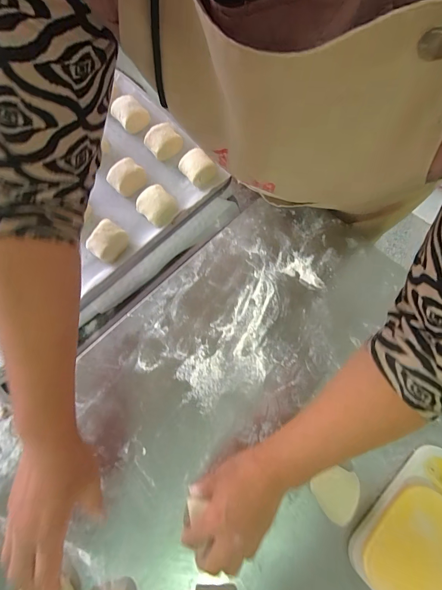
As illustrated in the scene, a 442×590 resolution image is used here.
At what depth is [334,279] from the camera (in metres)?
0.521

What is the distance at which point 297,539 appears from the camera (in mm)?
411

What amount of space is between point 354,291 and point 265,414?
25.0cm

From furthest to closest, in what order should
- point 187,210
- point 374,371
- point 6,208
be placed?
point 187,210, point 374,371, point 6,208

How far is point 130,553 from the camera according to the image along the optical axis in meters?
0.387

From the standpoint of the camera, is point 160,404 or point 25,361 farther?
point 160,404

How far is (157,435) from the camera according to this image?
1.424 ft

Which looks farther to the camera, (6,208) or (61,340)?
(61,340)

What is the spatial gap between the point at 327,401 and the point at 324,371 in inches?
6.67

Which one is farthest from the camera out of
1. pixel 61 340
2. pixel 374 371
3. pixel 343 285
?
pixel 343 285

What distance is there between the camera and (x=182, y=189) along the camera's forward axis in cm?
61.1

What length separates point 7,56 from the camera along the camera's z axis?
19.5 cm

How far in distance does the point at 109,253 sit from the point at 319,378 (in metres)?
0.405

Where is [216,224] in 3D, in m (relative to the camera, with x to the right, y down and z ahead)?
(-0.010, -0.147, 0.646)

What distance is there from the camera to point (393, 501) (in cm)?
40.1

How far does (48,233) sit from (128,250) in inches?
10.90

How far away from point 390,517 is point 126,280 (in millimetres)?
534

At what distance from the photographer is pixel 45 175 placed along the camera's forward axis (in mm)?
253

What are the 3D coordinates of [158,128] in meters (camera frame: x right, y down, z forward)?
(-0.123, -0.325, 0.600)

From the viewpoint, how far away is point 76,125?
242 mm

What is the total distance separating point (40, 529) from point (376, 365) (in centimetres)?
35.0

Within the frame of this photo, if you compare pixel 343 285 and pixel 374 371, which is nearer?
pixel 374 371

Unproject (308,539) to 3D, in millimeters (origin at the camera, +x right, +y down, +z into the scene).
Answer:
(117, 327, 410)
